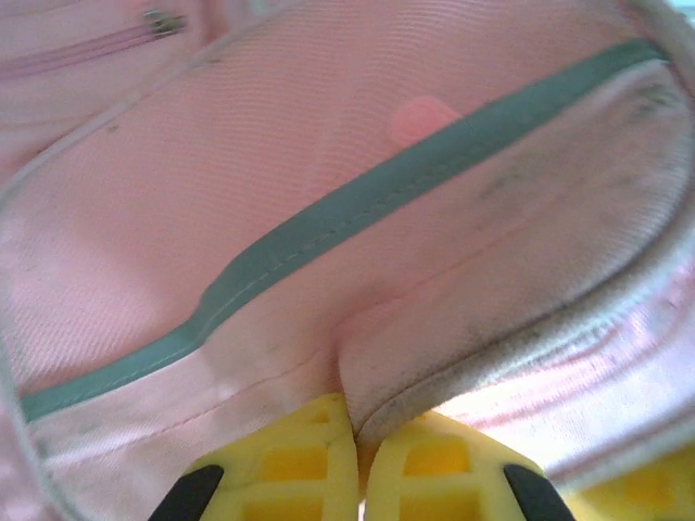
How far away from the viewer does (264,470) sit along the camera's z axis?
6.6 cm

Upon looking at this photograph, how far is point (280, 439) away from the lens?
0.072 meters

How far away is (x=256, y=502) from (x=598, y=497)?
0.301 ft

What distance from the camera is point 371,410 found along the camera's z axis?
0.264 ft

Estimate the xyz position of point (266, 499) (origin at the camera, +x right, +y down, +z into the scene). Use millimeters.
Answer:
(-11, 32, 58)

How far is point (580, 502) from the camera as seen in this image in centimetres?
10.6

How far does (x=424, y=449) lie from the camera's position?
0.232 feet

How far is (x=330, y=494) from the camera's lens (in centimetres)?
5.8

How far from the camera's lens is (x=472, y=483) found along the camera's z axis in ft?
0.198

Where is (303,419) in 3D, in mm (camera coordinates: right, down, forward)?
(-8, 29, 79)

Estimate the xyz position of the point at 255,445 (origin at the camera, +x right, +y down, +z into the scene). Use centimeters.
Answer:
(-1.5, 3.0, 7.0)

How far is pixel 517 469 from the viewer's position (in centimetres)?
6.3

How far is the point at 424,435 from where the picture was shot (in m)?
0.073
